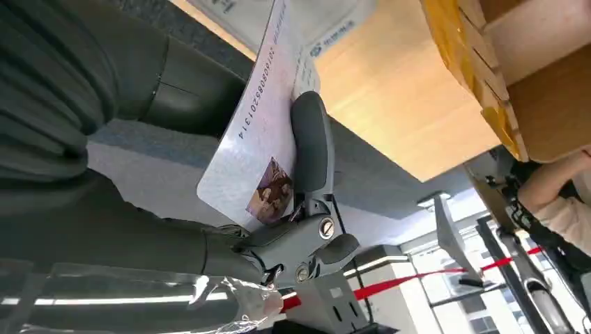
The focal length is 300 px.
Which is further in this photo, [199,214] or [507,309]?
[507,309]

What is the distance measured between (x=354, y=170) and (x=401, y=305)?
127.06 inches

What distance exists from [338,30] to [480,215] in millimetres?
5529

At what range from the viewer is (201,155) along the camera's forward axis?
5.063ft

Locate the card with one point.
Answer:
(260, 149)

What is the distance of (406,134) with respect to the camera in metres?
0.407

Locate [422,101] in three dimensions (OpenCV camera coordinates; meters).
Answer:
(0.148, -0.079, 0.351)

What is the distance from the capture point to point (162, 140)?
1.358 m

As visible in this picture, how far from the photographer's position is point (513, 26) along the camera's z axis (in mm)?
191

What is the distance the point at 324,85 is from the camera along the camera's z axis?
284 mm

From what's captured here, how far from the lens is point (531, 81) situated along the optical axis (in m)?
0.214

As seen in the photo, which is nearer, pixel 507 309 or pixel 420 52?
pixel 420 52

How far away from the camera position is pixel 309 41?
0.658ft

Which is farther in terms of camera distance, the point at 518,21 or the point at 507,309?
the point at 507,309

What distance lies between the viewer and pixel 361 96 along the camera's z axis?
311mm

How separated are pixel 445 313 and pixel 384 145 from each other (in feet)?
18.696

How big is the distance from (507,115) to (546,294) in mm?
1796

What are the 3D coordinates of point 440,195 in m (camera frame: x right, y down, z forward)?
(1.549, 0.290, 3.231)
